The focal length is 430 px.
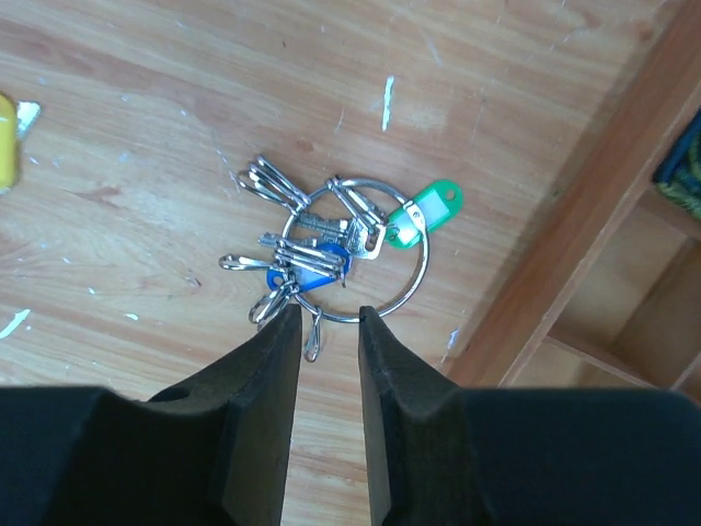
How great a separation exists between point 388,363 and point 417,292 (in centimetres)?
16.4

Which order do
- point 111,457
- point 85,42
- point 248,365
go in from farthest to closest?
point 85,42
point 248,365
point 111,457

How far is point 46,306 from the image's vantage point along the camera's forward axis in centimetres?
24.4

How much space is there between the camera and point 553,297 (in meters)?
0.21

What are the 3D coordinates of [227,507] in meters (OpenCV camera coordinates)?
(-0.020, 0.040, 0.069)

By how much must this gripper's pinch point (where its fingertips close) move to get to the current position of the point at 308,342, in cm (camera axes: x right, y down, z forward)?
(-1.7, 3.0, 10.9)

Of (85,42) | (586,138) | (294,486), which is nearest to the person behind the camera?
(85,42)

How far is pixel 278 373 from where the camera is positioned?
10.5 cm

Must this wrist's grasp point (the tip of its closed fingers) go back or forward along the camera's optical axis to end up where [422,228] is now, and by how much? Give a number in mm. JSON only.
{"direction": "forward", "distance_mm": 87}

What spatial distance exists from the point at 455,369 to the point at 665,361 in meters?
0.11

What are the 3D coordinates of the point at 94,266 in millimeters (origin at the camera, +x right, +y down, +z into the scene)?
(-142, 4, 238)

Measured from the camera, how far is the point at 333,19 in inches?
8.19

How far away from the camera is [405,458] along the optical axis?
0.05 metres

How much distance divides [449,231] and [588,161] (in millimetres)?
83

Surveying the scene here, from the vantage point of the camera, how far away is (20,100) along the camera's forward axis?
211 mm

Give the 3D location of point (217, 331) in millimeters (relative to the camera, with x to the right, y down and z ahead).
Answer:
(-78, 43, 254)

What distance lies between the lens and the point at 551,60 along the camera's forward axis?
0.719ft

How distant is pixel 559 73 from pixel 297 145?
14.2cm

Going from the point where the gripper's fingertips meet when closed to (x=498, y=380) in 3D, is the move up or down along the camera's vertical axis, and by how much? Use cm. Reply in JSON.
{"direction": "down", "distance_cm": 4.4}

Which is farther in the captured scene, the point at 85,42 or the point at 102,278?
the point at 102,278

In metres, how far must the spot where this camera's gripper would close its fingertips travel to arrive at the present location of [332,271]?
0.09

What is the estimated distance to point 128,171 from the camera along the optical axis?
0.736ft

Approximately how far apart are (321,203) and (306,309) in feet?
0.21

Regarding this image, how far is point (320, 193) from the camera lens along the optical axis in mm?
229

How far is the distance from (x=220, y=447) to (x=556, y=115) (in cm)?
23.7

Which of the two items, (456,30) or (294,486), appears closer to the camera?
(456,30)
